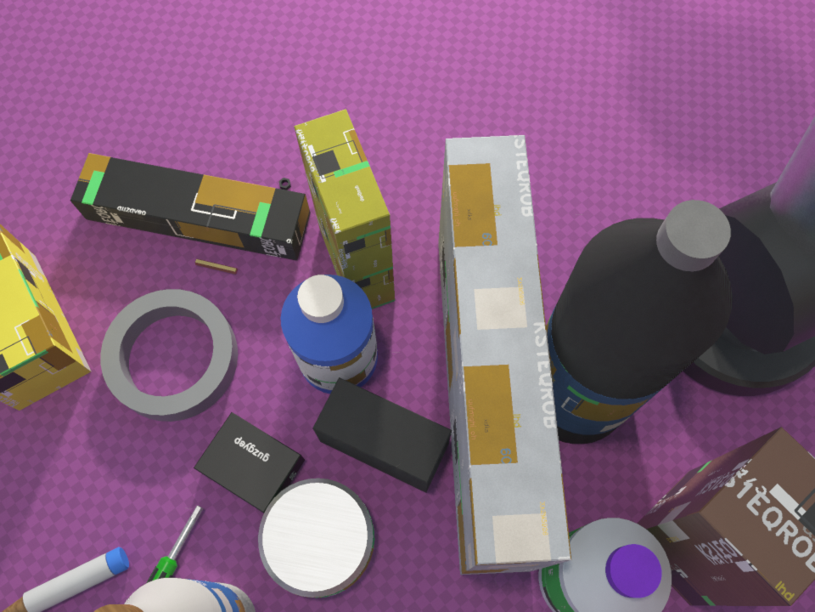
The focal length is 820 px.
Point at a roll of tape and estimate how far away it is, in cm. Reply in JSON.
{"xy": [137, 324], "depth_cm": 68.1}
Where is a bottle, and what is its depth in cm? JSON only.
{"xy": [330, 331], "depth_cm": 56.9}
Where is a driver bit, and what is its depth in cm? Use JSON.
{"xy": [216, 266], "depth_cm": 71.1}
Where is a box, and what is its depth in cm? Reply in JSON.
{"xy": [348, 205], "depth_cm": 55.0}
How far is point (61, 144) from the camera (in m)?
0.759
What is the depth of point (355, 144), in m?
0.565
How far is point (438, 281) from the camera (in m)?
0.710
